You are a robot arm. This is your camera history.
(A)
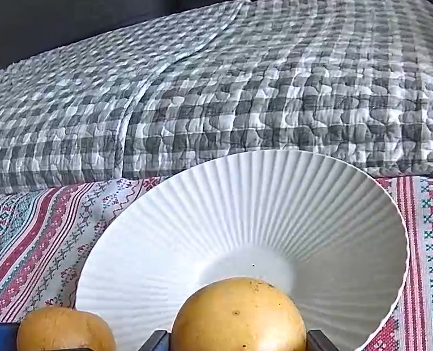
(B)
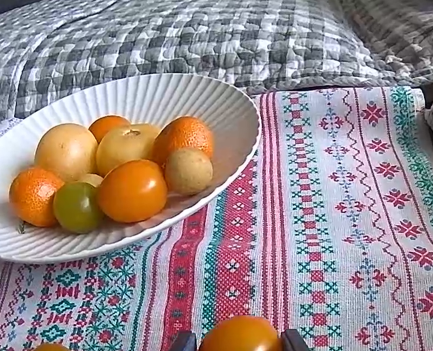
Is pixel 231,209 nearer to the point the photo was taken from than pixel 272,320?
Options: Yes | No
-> No
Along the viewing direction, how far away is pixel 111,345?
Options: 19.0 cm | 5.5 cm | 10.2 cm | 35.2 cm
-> 19.0 cm
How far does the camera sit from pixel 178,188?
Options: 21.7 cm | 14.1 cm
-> 21.7 cm
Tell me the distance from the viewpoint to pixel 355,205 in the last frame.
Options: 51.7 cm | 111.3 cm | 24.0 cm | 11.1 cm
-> 24.0 cm
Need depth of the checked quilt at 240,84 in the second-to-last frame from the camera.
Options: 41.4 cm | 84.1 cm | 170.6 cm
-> 41.4 cm
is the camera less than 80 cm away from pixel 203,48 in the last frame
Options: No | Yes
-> Yes
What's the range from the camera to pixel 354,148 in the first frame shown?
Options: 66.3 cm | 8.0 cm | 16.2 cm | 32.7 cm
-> 32.7 cm
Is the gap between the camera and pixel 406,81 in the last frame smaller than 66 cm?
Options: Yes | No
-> Yes
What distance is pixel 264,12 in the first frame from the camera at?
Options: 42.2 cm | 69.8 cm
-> 69.8 cm
